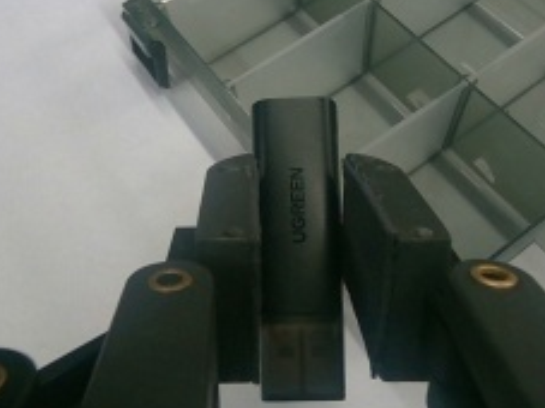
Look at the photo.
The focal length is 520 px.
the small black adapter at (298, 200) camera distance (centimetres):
10.7
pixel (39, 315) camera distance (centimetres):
19.2
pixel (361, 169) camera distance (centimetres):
10.0
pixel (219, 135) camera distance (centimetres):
22.0
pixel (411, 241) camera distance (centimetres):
7.6
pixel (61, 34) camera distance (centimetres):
25.3
